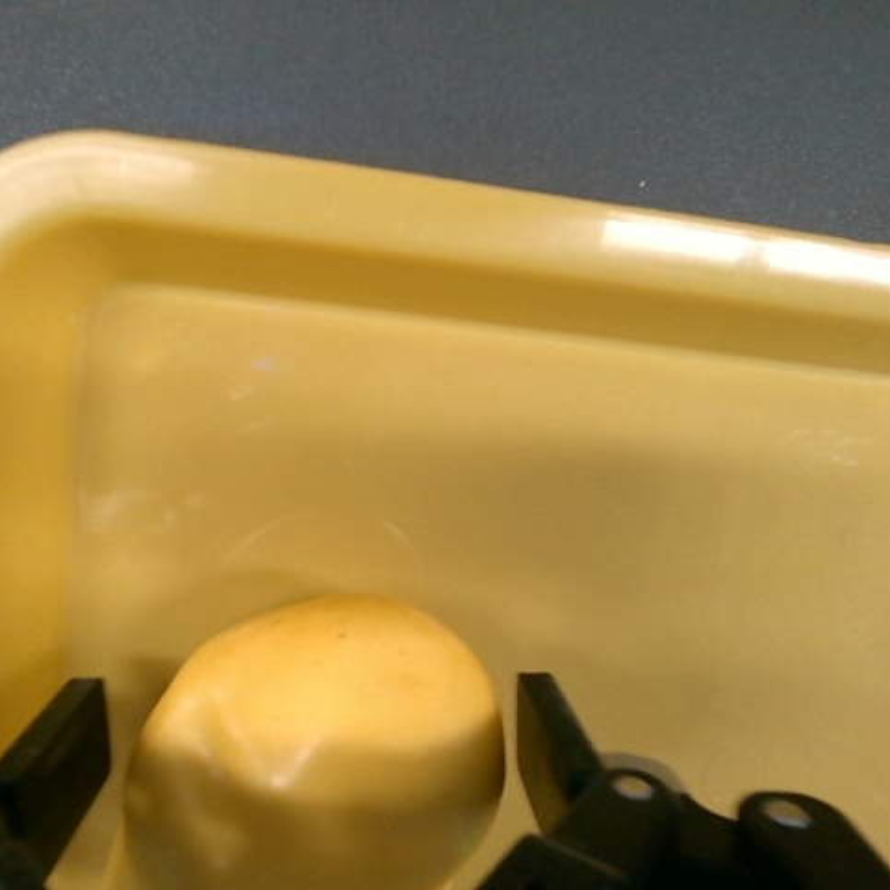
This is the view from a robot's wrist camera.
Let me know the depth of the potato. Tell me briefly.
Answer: From the viewpoint of this photo, the potato is 126 millimeters away.
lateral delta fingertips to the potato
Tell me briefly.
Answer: Taken left-right from the claw, the potato is located 3 millimeters right.
